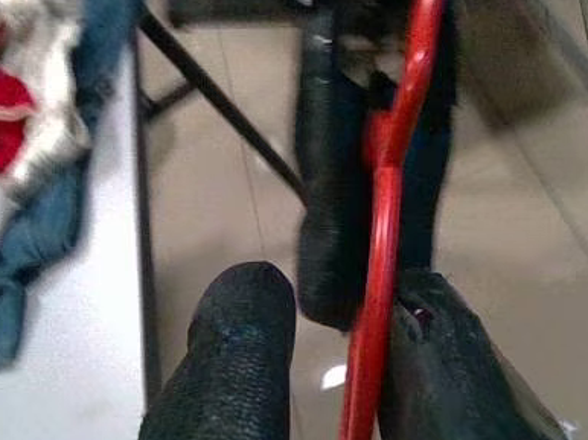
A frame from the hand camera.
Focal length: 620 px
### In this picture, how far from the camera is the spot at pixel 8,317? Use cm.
The distance from the camera to the spot at pixel 8,317 is 42.8 centimetres.

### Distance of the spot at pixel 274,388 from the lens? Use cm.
From where the picture was taken, the spot at pixel 274,388 is about 6.7 centimetres away.

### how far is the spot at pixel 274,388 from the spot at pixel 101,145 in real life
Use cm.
The spot at pixel 101,145 and the spot at pixel 274,388 sit about 47.0 centimetres from each other.

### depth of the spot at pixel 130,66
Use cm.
The camera sees the spot at pixel 130,66 at a depth of 55.0 centimetres.

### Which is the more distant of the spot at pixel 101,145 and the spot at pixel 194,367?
Between the spot at pixel 101,145 and the spot at pixel 194,367, the one lying at greater depth is the spot at pixel 101,145.

